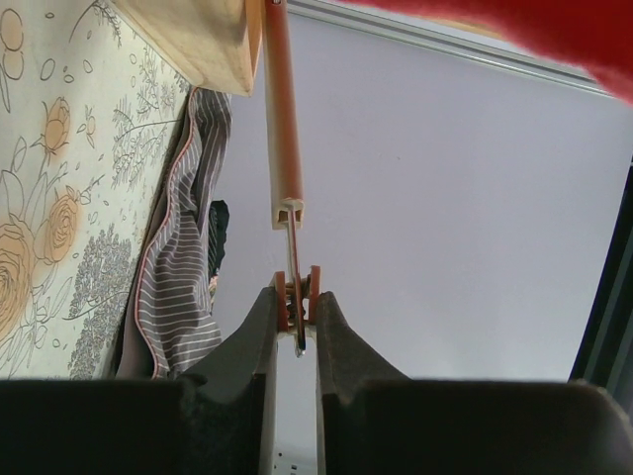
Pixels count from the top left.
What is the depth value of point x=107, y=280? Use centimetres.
Approx. 23.1 centimetres.
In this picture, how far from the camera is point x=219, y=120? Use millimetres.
Approx. 399 millimetres.
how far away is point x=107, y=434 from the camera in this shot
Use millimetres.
Approx. 31 millimetres.
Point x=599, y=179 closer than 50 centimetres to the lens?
Nope.
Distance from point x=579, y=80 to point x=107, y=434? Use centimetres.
Approx. 118.9 centimetres.
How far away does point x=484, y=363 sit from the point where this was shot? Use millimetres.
Approx. 1046 millimetres.
